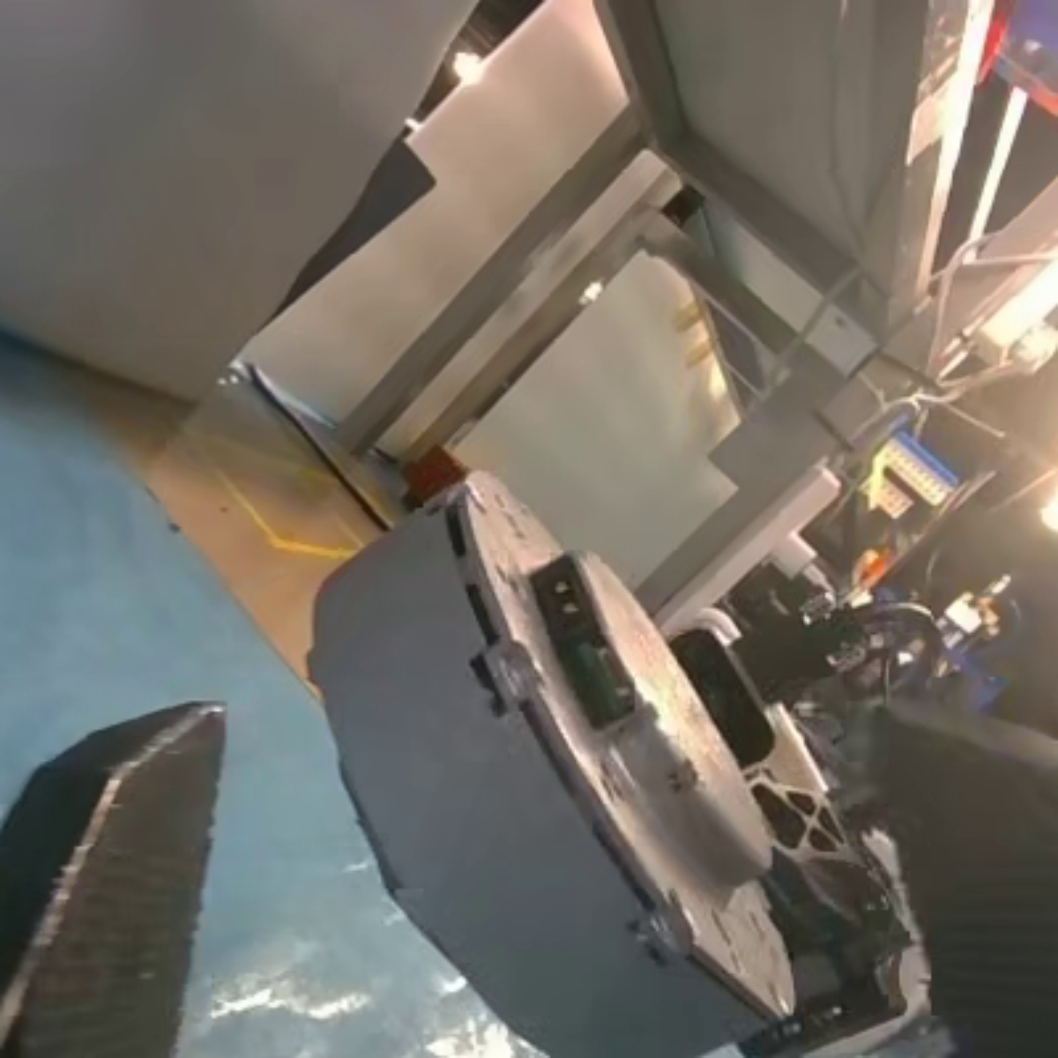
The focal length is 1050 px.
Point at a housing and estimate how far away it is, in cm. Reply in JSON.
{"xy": [559, 792], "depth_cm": 11.3}
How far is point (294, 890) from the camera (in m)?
0.357
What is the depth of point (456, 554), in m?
0.126
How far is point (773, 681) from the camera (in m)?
0.257
